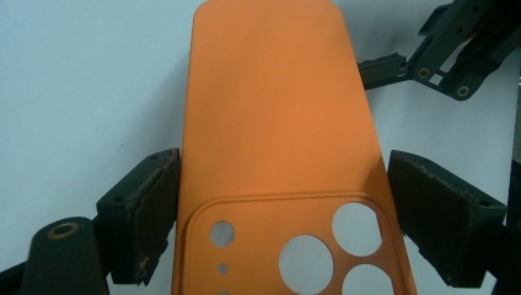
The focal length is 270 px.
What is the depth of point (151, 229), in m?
0.071
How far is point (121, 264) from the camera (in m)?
0.065
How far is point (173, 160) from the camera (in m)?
0.087
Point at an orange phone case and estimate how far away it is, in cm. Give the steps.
Location: (283, 162)
Endpoints: (182, 147), (379, 147)
Size in the image = 379 - 182 = 197 px
True size: about 6.8 cm
Distance = focal length * true size / size in the image = 270 * 6.8 / 197 = 9.3 cm
